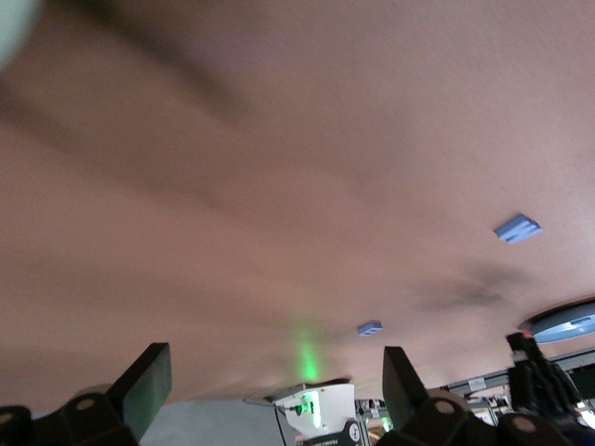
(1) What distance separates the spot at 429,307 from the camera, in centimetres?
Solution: ~52.2 centimetres
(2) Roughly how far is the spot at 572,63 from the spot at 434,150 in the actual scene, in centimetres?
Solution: ~8.3 centimetres
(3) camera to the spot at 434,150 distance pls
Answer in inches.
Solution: ~9.4 inches
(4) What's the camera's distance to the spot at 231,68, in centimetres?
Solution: ~16.8 centimetres
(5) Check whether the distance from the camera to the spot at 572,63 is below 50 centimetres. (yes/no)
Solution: yes
